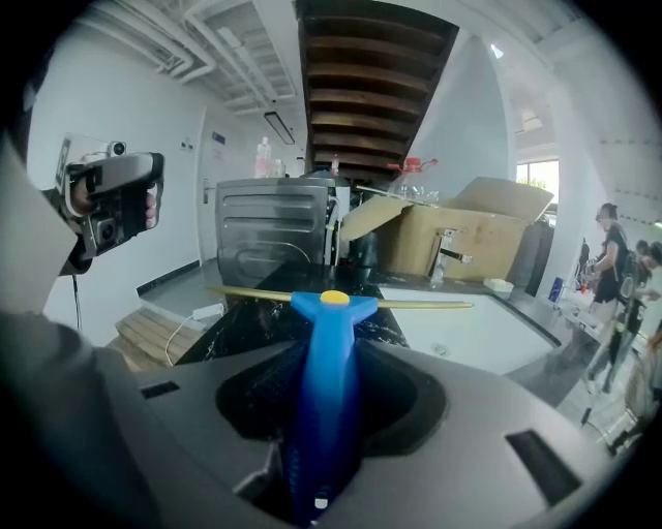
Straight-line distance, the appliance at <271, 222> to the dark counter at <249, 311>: 447 millimeters.
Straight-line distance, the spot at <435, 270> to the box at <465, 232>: 177 millimeters.
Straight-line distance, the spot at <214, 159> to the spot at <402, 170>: 2371 millimeters.
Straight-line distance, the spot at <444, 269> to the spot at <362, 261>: 1014 millimeters.
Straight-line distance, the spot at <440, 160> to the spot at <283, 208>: 1577 millimeters.
